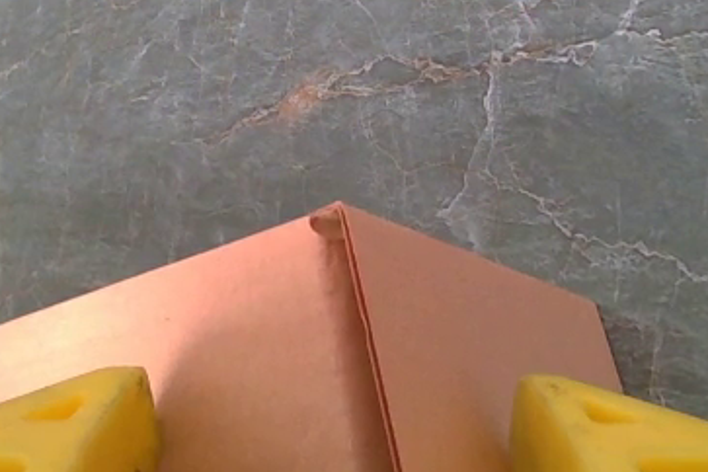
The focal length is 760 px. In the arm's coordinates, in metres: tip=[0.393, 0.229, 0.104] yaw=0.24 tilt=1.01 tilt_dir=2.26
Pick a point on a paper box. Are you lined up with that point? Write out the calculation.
Paper box: at (336, 355)
Spot straight below the gripper: (336, 411)
Gap right in the image: about 0.007 m
Gap up in the image: about 0.006 m
Image right, in the arm's axes = (cos(yaw), sin(yaw)) = (cos(0.24), sin(0.24)) = (0.971, 0.238)
Image up, in the arm's axes = (-sin(yaw), cos(yaw)) = (-0.238, 0.971)
Move = gap right * image right + gap up * image up = 0.007 * (0.971, 0.238) + 0.006 * (-0.238, 0.971) = (0.005, 0.007) m
New position = tip + move = (0.393, 0.229) + (0.005, 0.007) = (0.398, 0.236) m
Length of the move = sqrt(0.005^2 + 0.007^2) = 0.009 m
Lined up (within 0.02 m)? 0.009 < 0.02, so yes
